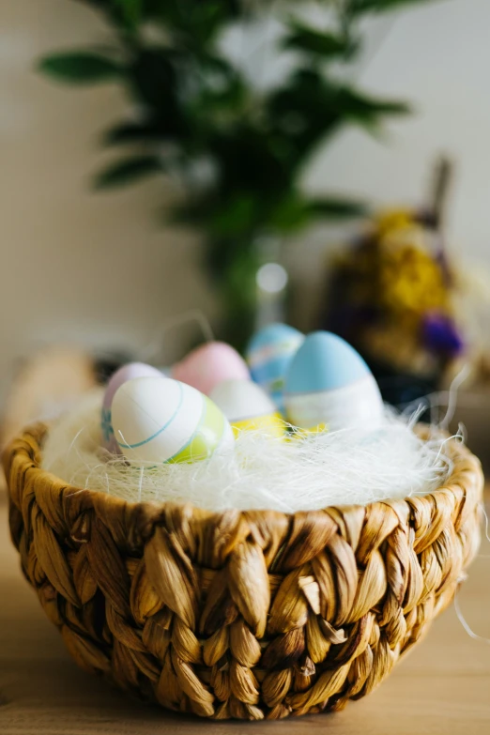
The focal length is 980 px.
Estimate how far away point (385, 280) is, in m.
0.943
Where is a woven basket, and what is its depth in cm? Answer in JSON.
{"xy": [241, 588], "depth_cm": 36.3}
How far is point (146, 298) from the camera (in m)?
1.201
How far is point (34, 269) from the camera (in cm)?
120.8
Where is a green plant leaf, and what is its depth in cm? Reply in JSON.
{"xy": [80, 68], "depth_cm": 89.6}
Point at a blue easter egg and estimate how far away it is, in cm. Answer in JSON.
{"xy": [330, 386], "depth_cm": 48.3}
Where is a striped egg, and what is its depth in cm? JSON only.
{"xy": [167, 421], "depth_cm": 42.9}
